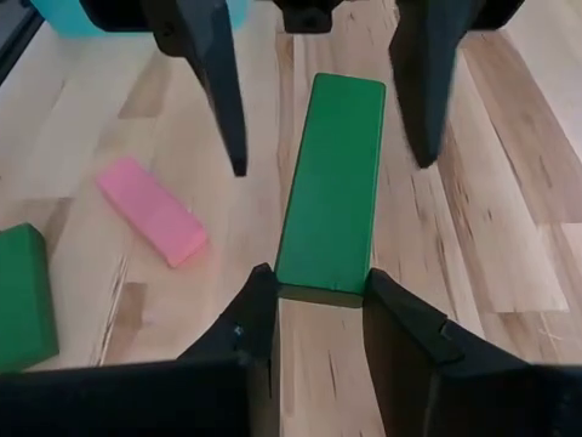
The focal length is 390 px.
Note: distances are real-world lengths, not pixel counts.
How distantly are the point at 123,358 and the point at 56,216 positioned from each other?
0.332 ft

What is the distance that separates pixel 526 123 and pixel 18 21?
43.5cm

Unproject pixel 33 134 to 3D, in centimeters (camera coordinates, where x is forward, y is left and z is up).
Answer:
(27.3, 17.7, 5.8)

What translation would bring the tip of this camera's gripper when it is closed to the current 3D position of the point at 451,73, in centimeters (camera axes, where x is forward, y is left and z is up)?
(1.6, -3.8, 6.5)

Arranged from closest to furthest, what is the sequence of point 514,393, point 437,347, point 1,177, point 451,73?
point 514,393 → point 437,347 → point 451,73 → point 1,177

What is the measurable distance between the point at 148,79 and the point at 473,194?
0.246 meters

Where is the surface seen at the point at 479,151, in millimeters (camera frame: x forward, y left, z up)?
(244, -119, 42)

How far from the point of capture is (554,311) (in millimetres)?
183

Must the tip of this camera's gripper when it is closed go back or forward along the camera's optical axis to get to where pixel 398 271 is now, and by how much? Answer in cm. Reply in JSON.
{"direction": "forward", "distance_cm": 9.1}

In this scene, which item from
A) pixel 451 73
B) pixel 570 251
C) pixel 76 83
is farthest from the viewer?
pixel 76 83

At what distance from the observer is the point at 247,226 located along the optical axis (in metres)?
0.220

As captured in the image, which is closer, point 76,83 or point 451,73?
point 451,73

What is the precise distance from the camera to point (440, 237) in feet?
0.687

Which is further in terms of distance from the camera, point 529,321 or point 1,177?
point 1,177

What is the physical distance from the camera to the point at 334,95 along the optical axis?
12.7 cm

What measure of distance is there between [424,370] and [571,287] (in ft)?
0.565

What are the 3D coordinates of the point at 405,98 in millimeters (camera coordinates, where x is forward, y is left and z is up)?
(138, -41, 42)

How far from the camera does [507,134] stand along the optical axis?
251 millimetres

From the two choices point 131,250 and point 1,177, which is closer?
point 131,250

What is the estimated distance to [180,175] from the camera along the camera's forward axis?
0.244m

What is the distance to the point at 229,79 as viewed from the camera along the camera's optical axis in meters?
0.122

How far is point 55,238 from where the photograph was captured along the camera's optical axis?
0.728ft

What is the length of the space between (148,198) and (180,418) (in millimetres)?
197

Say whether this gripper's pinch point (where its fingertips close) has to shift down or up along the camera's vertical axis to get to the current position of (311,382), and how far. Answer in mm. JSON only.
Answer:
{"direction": "down", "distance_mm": 53}

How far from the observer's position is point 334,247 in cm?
10.3

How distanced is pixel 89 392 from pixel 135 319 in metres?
0.170

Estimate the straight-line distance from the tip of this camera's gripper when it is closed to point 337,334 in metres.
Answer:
0.082
